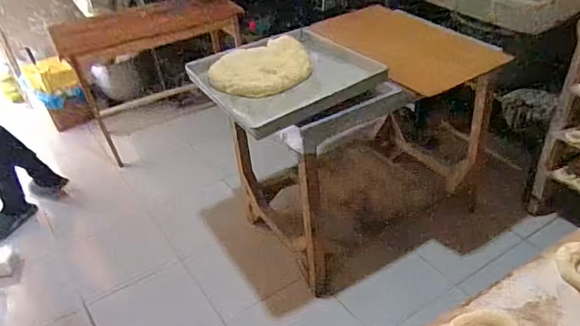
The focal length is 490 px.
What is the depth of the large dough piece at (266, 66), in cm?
163.8
